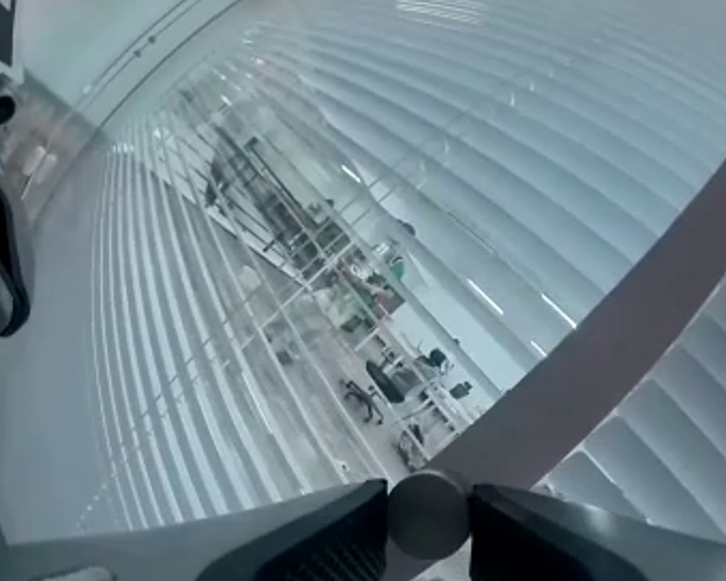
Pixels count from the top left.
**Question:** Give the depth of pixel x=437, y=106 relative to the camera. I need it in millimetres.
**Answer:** 248 mm

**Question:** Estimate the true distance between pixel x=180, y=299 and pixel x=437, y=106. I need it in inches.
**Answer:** 10.8 in

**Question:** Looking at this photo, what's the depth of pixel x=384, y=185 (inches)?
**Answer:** 9.2 in

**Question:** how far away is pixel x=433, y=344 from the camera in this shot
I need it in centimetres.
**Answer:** 16.5 cm

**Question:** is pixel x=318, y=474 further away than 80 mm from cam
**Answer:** yes

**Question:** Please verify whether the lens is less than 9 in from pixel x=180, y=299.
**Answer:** no

